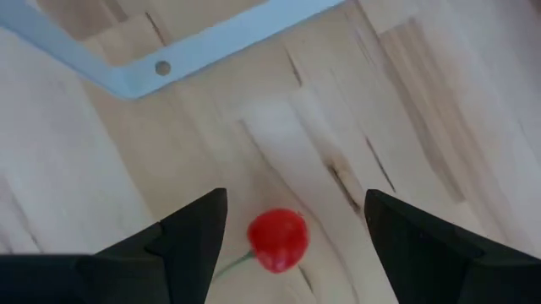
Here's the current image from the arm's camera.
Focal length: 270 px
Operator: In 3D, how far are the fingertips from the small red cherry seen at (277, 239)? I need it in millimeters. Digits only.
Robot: 19
